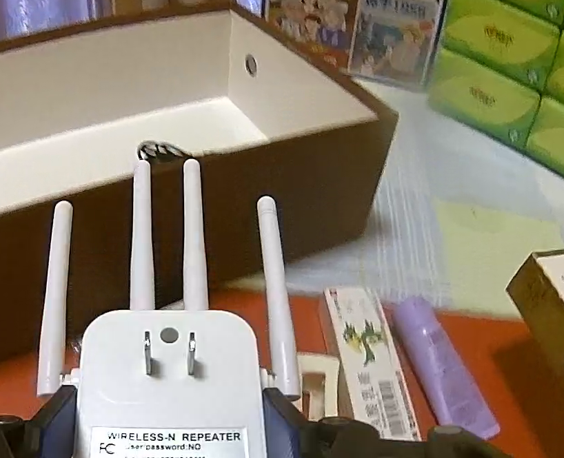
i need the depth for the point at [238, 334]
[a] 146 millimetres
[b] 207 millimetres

[a]

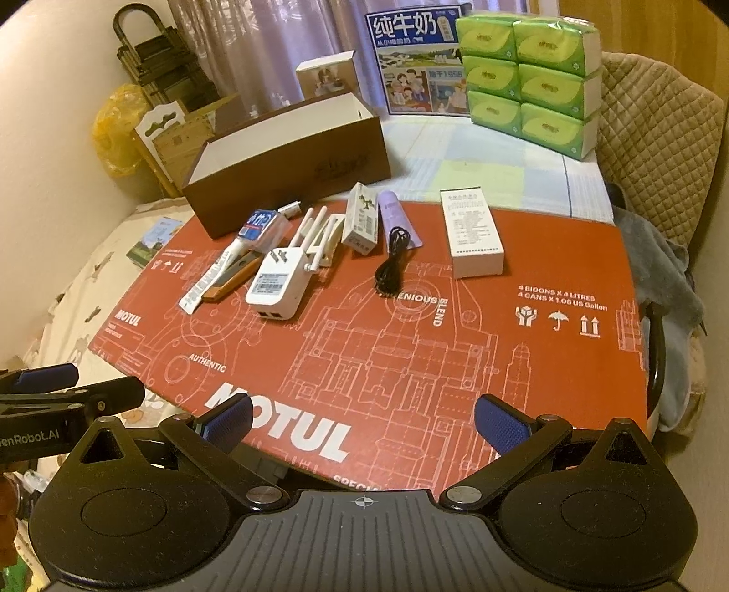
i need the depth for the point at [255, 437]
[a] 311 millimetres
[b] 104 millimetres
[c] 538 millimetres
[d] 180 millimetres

[a]

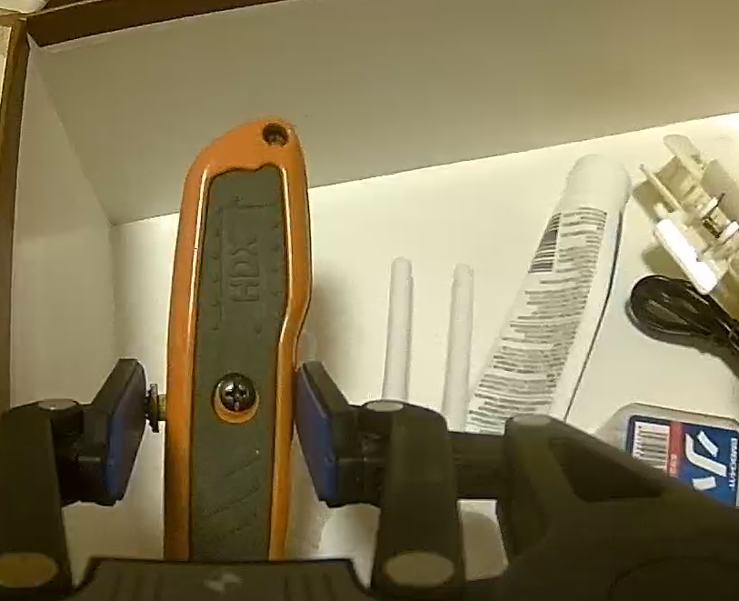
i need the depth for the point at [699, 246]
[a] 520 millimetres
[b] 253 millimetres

[b]

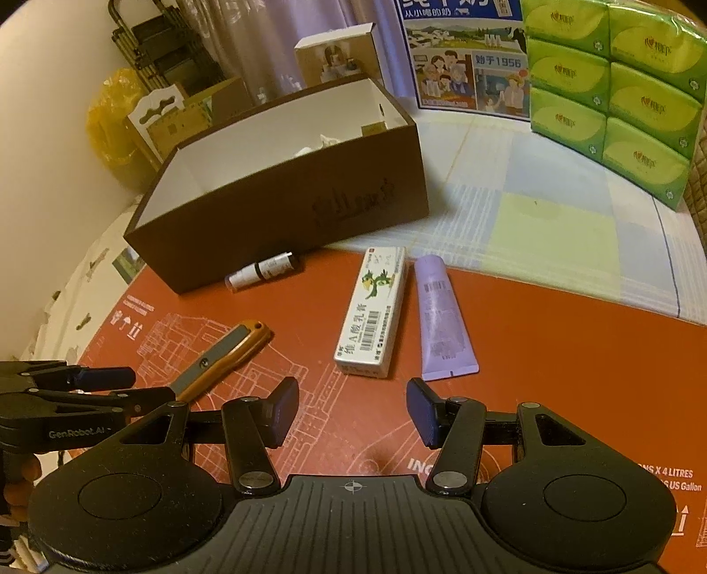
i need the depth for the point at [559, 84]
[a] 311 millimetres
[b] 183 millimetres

[a]

